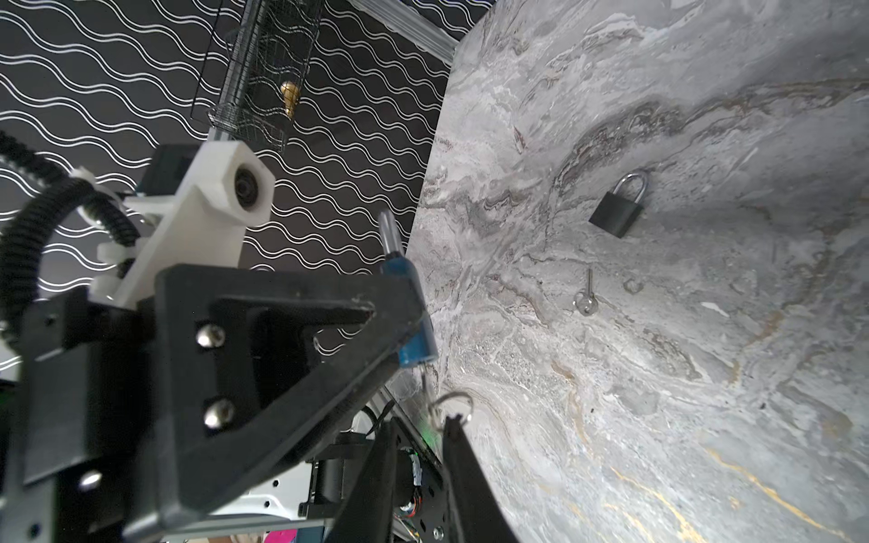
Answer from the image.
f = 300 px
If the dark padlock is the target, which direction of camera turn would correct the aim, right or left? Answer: Right.
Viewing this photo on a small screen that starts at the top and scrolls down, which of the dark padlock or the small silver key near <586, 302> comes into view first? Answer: The dark padlock.
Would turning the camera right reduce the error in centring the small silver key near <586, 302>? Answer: Yes.
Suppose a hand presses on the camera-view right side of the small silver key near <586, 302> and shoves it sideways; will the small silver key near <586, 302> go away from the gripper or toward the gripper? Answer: Toward the gripper.
